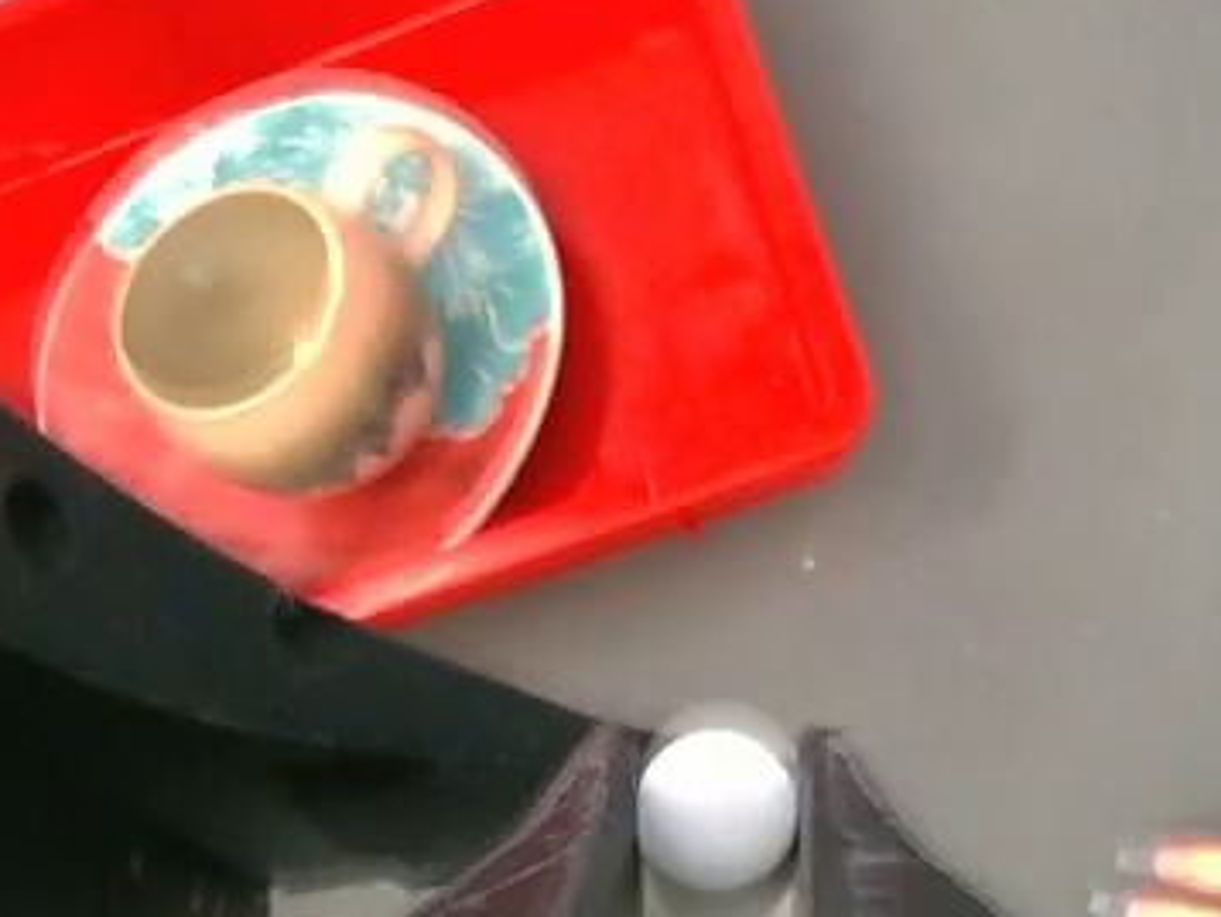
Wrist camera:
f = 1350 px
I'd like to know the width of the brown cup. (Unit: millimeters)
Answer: 103
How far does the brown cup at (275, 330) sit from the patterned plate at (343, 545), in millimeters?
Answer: 81
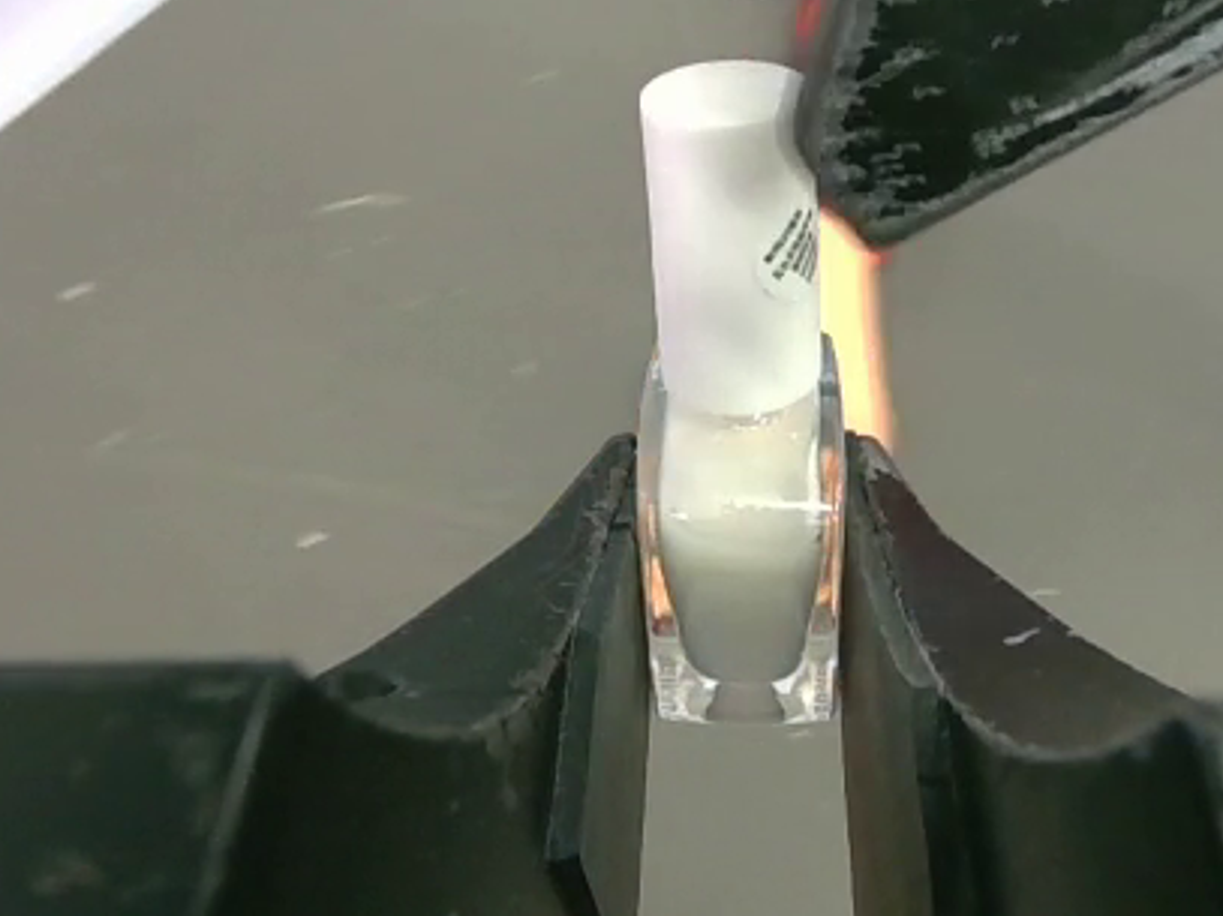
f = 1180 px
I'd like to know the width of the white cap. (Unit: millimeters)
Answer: 14
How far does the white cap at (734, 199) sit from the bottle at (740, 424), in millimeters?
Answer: 24
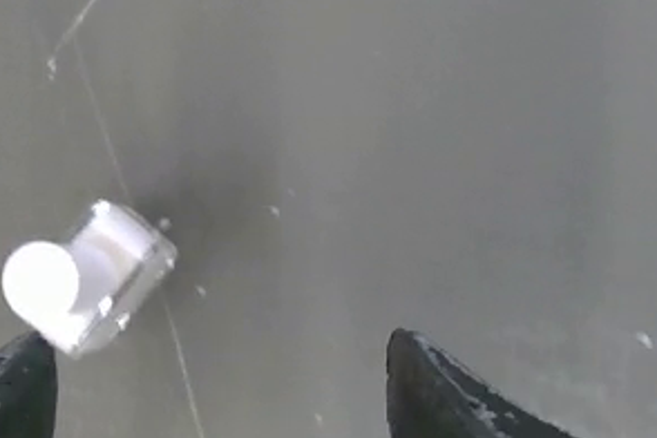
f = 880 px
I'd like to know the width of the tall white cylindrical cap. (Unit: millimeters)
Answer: 15
